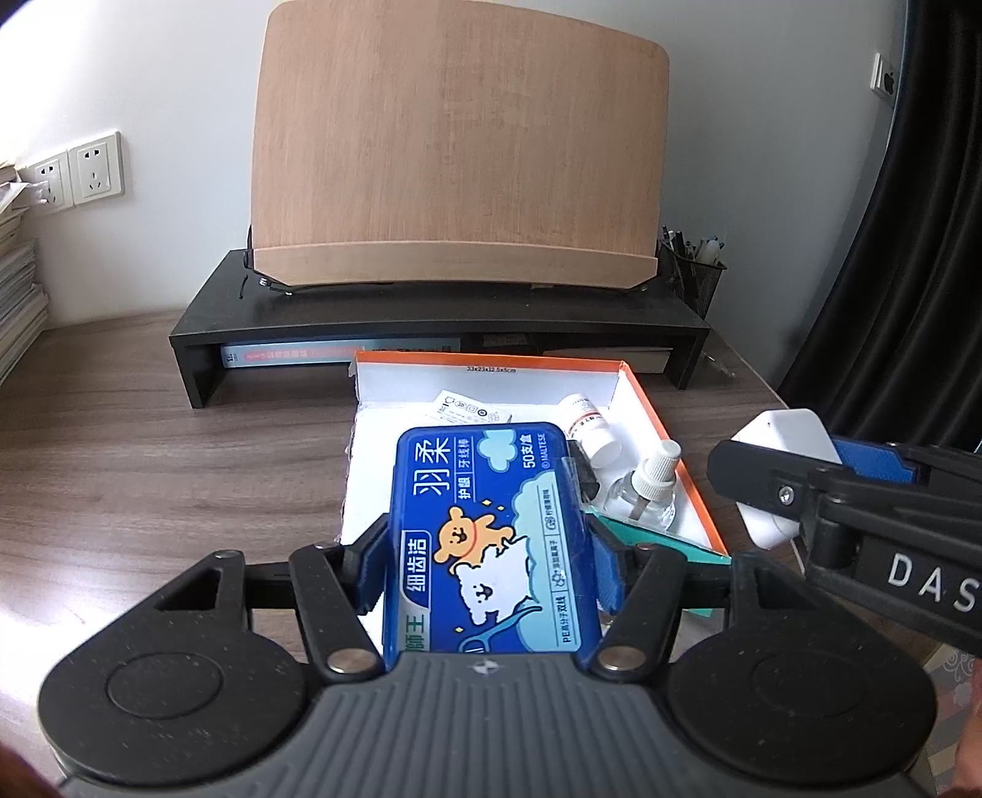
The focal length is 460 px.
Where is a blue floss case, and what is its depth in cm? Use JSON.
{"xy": [492, 563], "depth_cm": 11.7}
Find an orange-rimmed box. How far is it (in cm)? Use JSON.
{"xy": [397, 386], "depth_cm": 37.0}
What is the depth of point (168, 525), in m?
0.257
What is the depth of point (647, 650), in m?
0.061
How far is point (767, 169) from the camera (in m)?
0.515
